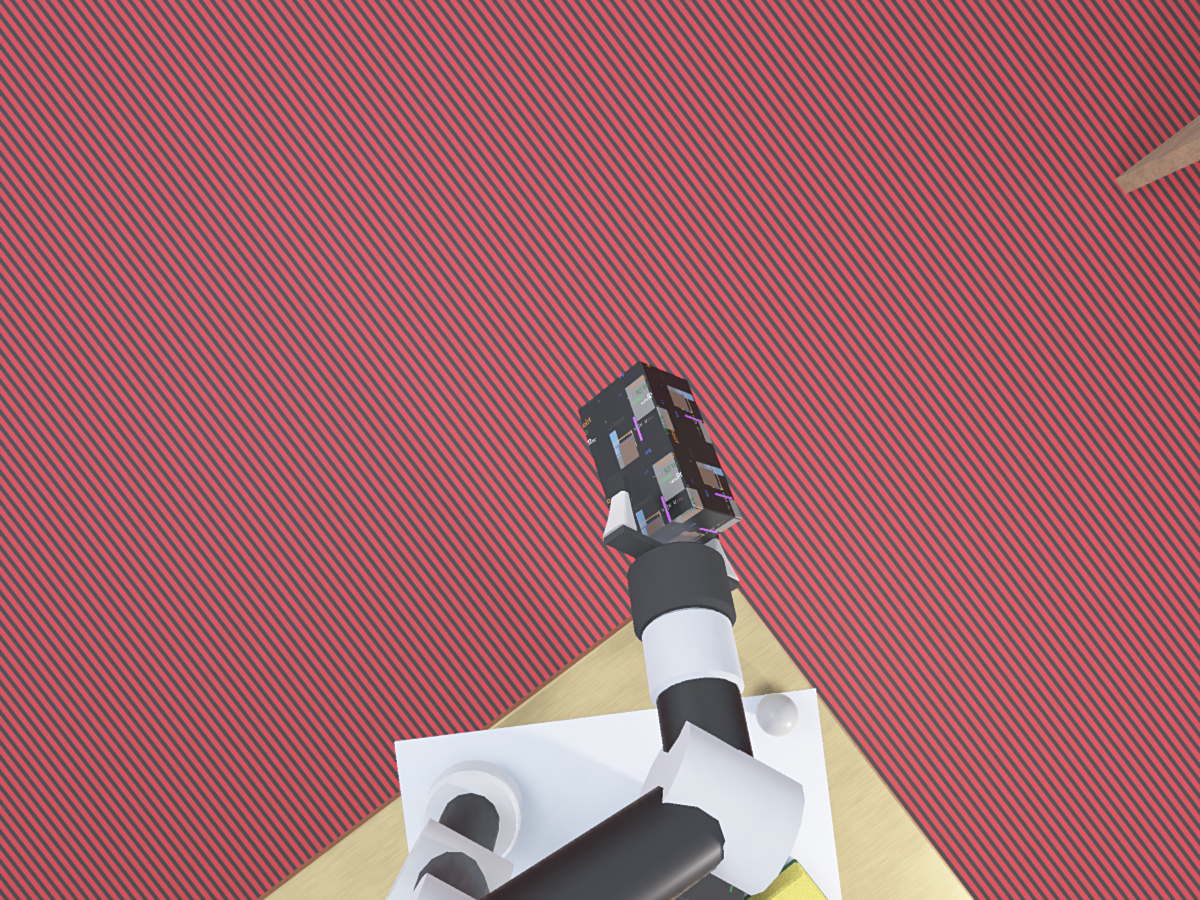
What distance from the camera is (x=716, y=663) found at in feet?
1.924

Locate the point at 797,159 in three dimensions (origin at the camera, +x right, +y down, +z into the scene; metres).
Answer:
(0.347, -0.510, 1.630)

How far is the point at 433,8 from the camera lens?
1625 millimetres

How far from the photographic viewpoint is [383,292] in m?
1.634

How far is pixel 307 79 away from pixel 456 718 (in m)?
1.155

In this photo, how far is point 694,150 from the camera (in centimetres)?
163.0

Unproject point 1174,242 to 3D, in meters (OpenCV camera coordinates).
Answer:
(1.011, -0.365, 1.633)

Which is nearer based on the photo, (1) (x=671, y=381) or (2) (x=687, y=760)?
(2) (x=687, y=760)

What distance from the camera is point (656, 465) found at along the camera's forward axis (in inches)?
27.16

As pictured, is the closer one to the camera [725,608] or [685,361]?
[725,608]

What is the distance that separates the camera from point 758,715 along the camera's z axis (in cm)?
86.3

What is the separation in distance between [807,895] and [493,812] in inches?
11.87

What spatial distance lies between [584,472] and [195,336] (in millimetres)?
725

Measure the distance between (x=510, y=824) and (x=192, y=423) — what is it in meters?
1.081

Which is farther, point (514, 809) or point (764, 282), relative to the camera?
point (764, 282)

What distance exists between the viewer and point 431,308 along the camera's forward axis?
5.361 feet

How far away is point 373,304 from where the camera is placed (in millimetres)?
1634
